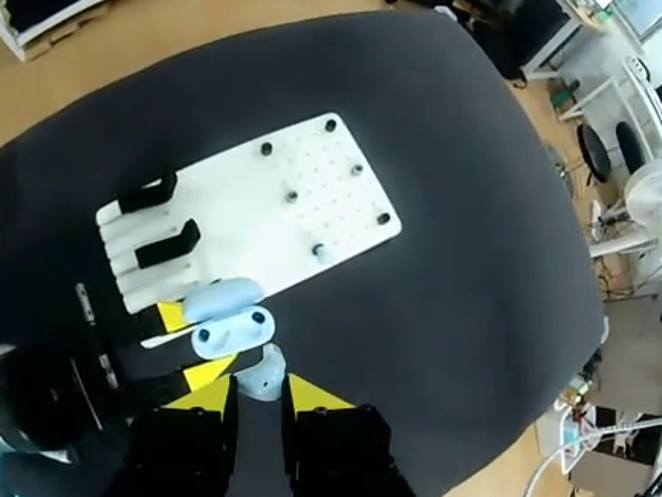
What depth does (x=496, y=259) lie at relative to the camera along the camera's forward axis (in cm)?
37.9

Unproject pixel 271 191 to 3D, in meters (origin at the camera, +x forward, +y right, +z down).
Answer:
(0.325, -0.060, -0.058)

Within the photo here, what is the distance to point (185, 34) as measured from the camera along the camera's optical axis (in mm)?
1183

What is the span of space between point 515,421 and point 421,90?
47.1cm

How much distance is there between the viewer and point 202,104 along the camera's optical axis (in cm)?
33.5

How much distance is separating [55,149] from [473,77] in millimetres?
624

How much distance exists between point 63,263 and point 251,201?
0.729ft

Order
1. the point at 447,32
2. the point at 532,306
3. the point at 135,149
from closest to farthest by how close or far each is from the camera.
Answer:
the point at 135,149 → the point at 532,306 → the point at 447,32

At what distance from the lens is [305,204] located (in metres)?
0.330

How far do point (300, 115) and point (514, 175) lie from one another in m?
0.318

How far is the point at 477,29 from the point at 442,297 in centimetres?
192.7

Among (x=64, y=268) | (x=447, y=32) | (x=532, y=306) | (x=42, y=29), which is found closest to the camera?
(x=64, y=268)

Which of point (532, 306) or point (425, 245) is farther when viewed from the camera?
point (532, 306)

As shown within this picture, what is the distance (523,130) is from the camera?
449mm

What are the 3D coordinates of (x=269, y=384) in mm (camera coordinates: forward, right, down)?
(110, -21, 50)

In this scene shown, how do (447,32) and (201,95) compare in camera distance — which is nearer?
(201,95)

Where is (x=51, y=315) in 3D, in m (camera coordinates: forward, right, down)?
(0.247, -0.297, 0.072)

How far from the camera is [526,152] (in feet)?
1.439

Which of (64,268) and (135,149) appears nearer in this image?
(64,268)

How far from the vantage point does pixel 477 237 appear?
1.241 feet

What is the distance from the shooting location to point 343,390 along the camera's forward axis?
12.05 inches

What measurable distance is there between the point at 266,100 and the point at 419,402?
388 mm

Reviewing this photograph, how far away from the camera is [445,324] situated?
34.5 centimetres
